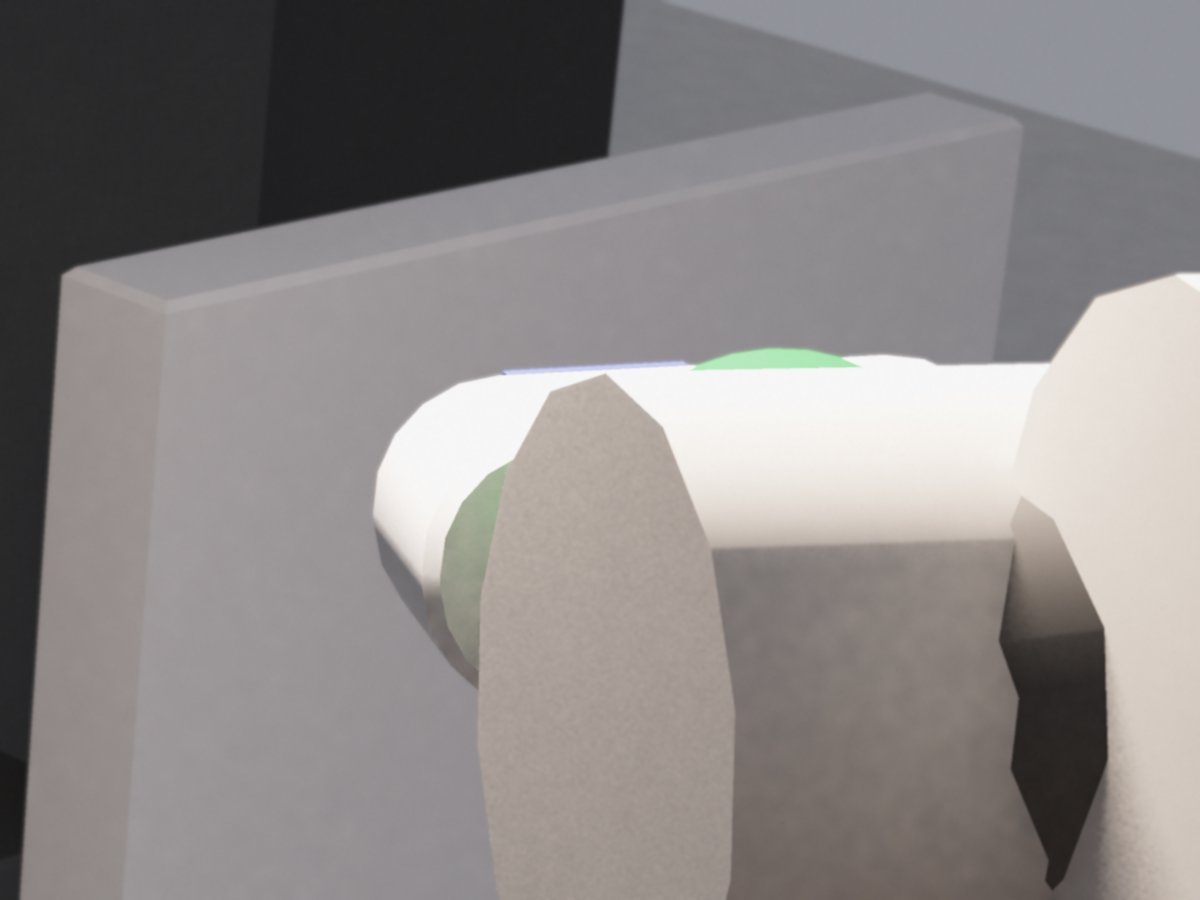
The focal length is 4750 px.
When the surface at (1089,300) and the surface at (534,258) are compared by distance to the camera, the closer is the surface at (534,258).
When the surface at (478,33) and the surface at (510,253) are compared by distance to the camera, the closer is the surface at (510,253).
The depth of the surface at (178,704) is 2.0 meters.
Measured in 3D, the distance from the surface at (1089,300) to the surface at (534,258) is 3.1 meters.
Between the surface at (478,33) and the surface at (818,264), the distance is 1.2 meters.
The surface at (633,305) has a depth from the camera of 2.1 meters.
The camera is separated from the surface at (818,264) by 2.2 meters.
